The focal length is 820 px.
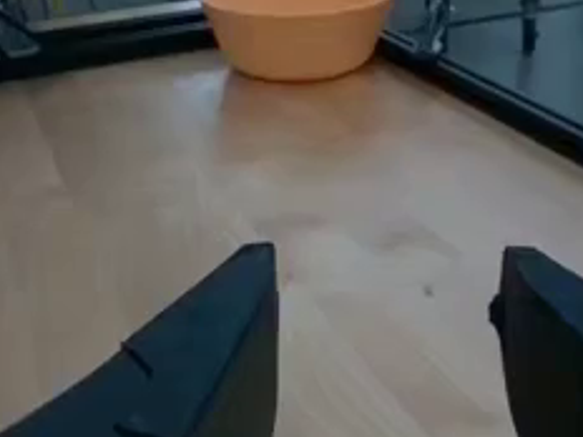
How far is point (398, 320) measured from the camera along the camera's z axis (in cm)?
38.3

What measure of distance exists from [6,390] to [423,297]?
192 mm

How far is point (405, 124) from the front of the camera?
585mm

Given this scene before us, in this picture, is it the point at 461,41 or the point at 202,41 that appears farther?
the point at 461,41

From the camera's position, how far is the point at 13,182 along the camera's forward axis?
0.524m

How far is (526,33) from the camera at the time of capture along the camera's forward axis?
311.0 centimetres

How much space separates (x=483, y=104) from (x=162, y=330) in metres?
0.550

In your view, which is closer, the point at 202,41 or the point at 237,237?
the point at 237,237

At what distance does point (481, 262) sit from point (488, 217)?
49 millimetres

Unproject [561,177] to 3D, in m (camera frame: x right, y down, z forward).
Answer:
(0.166, -0.026, 0.499)

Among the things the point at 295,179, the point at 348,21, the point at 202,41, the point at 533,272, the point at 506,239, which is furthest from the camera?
the point at 202,41

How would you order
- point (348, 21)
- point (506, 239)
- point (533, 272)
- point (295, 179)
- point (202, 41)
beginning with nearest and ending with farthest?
point (533, 272)
point (506, 239)
point (295, 179)
point (348, 21)
point (202, 41)

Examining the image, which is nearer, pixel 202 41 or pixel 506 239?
pixel 506 239

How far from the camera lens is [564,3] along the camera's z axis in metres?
3.525

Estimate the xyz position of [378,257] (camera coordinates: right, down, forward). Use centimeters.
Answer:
(4.5, 2.0, 43.1)

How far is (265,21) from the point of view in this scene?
0.630m

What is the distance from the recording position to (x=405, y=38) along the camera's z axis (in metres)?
0.703

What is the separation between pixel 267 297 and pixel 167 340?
0.016 meters

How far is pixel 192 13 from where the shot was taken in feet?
2.636

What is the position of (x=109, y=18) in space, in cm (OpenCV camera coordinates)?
(-18.1, -19.9, 80.1)

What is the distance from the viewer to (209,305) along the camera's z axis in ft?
0.286

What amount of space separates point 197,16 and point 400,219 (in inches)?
16.75

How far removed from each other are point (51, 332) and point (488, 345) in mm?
198
